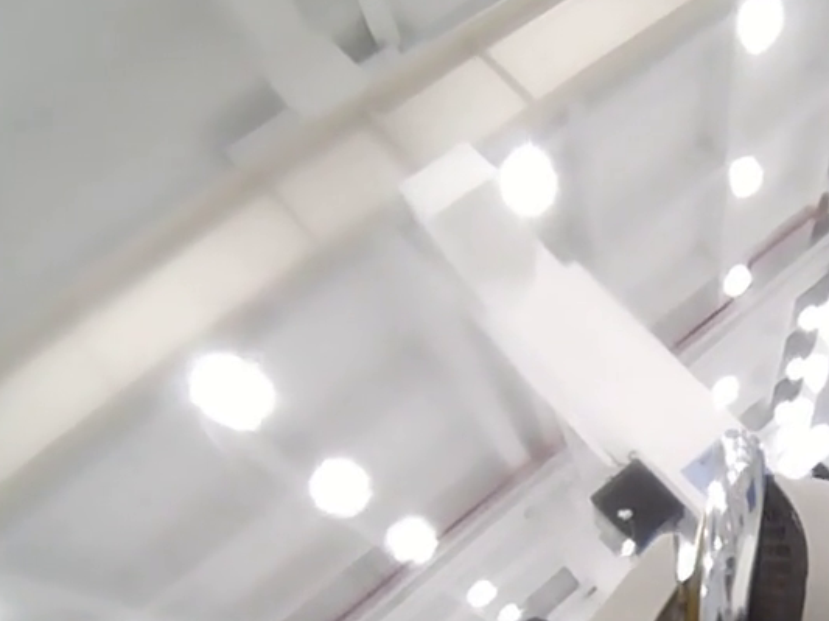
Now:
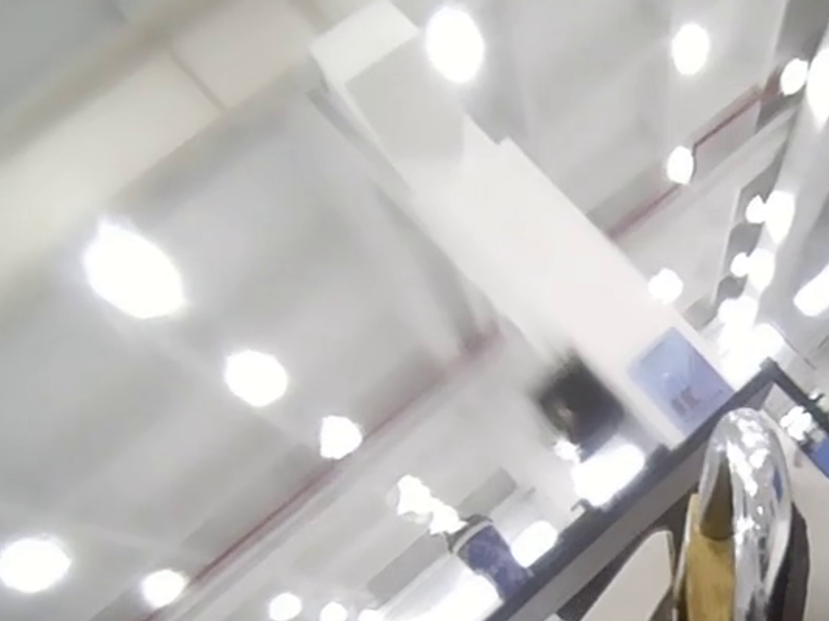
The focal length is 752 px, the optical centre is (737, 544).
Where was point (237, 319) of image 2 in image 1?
[324, 430]
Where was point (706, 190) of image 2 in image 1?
[762, 301]
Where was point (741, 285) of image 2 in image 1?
[796, 388]
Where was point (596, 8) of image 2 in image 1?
[658, 143]
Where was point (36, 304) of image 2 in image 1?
[141, 416]
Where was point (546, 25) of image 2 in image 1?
[613, 160]
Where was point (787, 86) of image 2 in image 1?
out of view
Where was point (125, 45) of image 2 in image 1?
[234, 188]
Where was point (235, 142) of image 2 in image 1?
[330, 271]
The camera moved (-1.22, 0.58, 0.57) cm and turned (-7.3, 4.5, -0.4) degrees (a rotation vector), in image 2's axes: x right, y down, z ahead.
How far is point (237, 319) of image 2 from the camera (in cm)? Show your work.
Match in image 1: (324, 430)
Lens distortion: too large to triangulate
Estimated depth ≈ 390.5 cm
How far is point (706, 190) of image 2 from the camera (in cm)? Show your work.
Match in image 1: (762, 301)
Lens distortion: small
Corrected for the turn = (762, 301) rotated by (7.3, -4.5, 0.4) degrees = (705, 190)
Disparity in x = 705 - 706 = -1 px, too small to triangulate
Estimated depth ≈ 589.5 cm
